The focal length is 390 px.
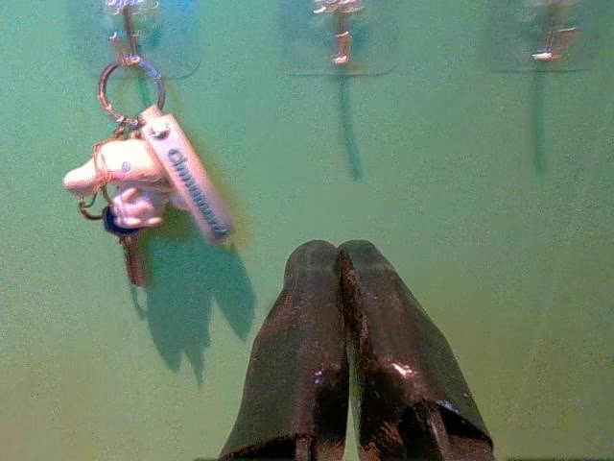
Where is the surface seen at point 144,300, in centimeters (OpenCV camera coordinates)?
(-8.9, 4.0, 21.1)

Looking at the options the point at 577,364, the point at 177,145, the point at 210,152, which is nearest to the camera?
the point at 177,145

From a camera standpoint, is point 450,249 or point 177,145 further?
point 450,249

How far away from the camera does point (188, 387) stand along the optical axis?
23.5 centimetres

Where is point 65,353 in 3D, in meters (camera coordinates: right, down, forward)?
(-0.138, 0.073, 0.221)

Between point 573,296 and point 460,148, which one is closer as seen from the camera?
point 460,148

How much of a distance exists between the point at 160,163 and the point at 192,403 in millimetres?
161

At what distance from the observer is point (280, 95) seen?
178 mm

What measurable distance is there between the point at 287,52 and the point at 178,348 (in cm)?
16.9

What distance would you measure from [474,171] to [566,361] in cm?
15.1

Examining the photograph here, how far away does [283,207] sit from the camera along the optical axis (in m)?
0.197

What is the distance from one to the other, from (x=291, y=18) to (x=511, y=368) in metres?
0.242

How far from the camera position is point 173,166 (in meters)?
0.151

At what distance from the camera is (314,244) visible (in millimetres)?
94

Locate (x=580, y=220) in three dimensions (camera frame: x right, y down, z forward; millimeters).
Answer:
(152, -3, 215)

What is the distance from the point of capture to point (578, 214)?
0.214 meters

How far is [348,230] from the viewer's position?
204 mm

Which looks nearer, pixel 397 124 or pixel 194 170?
pixel 194 170

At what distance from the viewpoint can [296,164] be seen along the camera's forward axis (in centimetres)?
19.0

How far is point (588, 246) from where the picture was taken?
22.1 cm

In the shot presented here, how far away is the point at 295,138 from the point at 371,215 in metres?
0.056

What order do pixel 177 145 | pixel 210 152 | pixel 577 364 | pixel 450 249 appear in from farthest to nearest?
pixel 577 364 > pixel 450 249 > pixel 210 152 > pixel 177 145

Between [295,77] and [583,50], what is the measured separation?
5.33 inches
